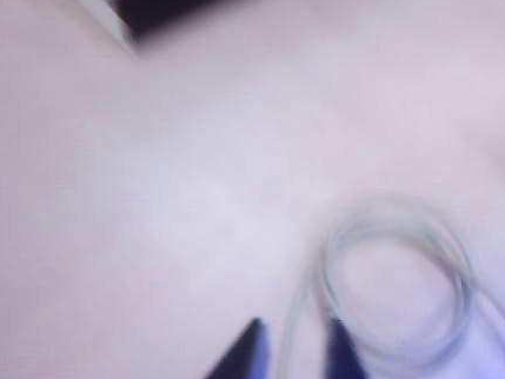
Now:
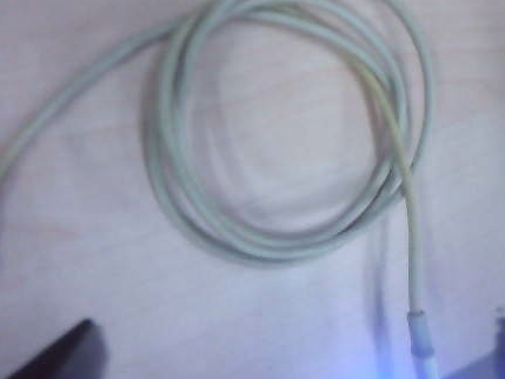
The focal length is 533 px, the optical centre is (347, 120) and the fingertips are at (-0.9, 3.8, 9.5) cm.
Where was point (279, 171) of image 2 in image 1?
[403, 315]
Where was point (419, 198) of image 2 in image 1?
[488, 283]
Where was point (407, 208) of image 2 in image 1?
[485, 294]
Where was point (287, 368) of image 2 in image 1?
out of view
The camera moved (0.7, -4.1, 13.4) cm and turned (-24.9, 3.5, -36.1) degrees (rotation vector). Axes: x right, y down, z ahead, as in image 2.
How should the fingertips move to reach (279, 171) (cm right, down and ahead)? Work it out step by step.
In image 1: (403, 315)
Lens distortion: small
With the camera's turn undone = (403, 315) rotated by (24.9, -3.5, 36.1) degrees = (320, 75)
Disparity in y = 75 - 171 = -96 px
Pixels from centre = 75 - 120 = -45 px
Depth = (focal length × move down - pixels from centre × move ahead) / disparity = (533 × (-4.1) - (-45) × 13.4) / (-96) = (-2185.3 - (-603)) / (-96) = -1582.3 / (-96) = 16.5 cm
Right of the camera = (x - centre x) × depth / focal length = (279 - 347) × 16.5 / 533 = -2.1 cm
Down from the camera = (y - centre y) × depth / focal length = (171 - 120) × 16.5 / 533 = 1.6 cm
Offset = (right, down, depth) - fingertips = (-2.1, 1.6, 16.5) - (-0.9, 3.8, 9.5) = (-1.2, -2.2, 7.0) cm
If I closed now, would that point be between the fingertips? no
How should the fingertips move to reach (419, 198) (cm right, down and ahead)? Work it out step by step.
In image 1: (488, 283)
Lens distortion: small
With the camera's turn undone = (488, 283) rotated by (24.9, -3.5, 36.1) degrees = (402, 98)
Disparity in y = 98 - 198 = -100 px
Pixels from centre = 98 - 120 = -22 px
Depth = (focal length × move down - pixels from centre × move ahead) / disparity = (533 × (-4.1) - (-22) × 13.4) / (-100) = (-2185.3 - (-294.8)) / (-100) = -1890.5 / (-100) = 18.9 cm
Right of the camera = (x - centre x) × depth / focal length = (419 - 347) × 18.9 / 533 = 2.6 cm
Down from the camera = (y - centre y) × depth / focal length = (198 - 120) × 18.9 / 533 = 2.8 cm
Offset = (right, down, depth) - fingertips = (2.6, 2.8, 18.9) - (-0.9, 3.8, 9.5) = (3.5, -1.0, 9.4) cm
If I closed now, would that point be between the fingertips? no
